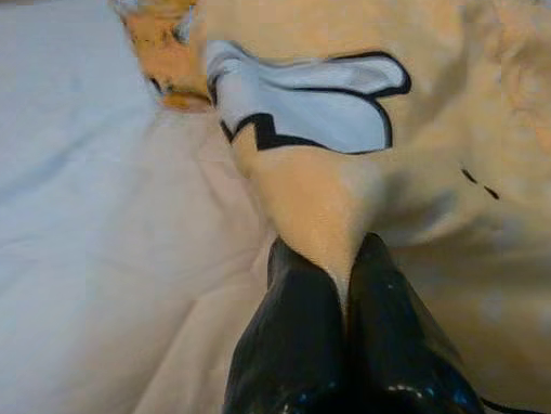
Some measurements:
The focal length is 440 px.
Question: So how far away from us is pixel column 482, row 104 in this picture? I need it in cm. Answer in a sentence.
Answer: Looking through the camera, pixel column 482, row 104 is about 20.2 cm away.

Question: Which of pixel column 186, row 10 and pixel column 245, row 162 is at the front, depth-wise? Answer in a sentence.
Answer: Of pixel column 186, row 10 and pixel column 245, row 162, the shallower in depth is pixel column 245, row 162.

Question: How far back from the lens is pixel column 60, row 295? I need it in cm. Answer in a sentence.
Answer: Pixel column 60, row 295 appears at a camera distance of 25.2 cm.

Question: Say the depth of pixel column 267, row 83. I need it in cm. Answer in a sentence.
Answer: Looking through the camera, pixel column 267, row 83 is about 16.5 cm away.

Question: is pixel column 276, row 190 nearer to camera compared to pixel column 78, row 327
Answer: yes

